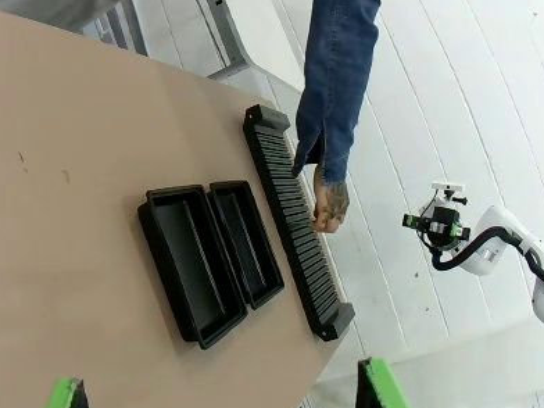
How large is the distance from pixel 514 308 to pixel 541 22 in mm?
1197

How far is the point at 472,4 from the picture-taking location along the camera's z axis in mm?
1882

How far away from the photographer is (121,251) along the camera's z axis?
50.9 centimetres

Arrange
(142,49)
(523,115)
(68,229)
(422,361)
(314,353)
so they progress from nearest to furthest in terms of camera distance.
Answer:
(68,229), (314,353), (523,115), (422,361), (142,49)

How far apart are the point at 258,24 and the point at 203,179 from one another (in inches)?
35.74

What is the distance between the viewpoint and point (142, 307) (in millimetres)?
506

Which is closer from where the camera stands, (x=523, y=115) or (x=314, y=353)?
(x=314, y=353)

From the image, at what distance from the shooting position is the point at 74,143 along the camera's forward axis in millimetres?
492

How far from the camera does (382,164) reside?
6.812 ft

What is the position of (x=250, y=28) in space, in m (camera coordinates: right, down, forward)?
(-0.057, -0.508, 1.385)

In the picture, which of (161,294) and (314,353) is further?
(314,353)

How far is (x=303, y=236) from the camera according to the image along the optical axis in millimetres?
1019

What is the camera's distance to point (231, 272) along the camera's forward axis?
25.94 inches

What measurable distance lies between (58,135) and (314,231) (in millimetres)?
715

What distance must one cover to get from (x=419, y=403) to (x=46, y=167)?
6.845ft

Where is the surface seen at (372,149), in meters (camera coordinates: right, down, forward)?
(0.428, -0.233, 2.087)

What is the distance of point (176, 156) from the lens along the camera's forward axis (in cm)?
68.8

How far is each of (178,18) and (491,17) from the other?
1562mm

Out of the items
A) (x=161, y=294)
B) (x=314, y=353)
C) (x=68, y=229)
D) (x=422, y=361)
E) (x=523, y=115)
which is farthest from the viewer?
(x=422, y=361)

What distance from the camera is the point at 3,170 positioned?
39.0 centimetres

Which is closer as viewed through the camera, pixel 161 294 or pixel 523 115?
pixel 161 294

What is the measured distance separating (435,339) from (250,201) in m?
1.56

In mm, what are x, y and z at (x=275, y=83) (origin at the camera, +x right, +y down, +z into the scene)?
(19, -543, 2219)
